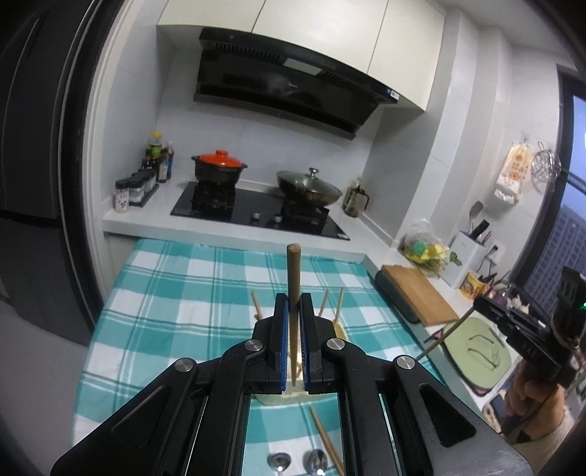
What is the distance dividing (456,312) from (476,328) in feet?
0.391

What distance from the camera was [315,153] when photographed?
48.73 inches

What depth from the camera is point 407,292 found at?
2.250ft

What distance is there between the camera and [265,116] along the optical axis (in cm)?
106.6

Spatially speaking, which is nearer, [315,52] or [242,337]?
[242,337]

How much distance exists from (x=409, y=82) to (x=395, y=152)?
413 millimetres

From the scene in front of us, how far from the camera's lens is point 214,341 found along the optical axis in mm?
438

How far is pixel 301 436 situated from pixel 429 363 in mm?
445

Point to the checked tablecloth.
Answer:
(176, 300)

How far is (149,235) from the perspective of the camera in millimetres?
652

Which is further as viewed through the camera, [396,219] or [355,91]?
[396,219]

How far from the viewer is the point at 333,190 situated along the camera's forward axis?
102.2cm

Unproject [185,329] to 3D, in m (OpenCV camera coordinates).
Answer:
(-0.232, 0.191, 0.436)

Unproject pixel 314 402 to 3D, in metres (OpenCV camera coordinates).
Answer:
(0.047, 0.319, 0.367)

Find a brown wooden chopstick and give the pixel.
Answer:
[293, 271]

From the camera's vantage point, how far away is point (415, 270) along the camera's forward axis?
2.849 ft

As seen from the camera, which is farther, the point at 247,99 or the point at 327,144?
the point at 327,144

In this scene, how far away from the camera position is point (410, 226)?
1.028 meters

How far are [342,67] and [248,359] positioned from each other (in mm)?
1000
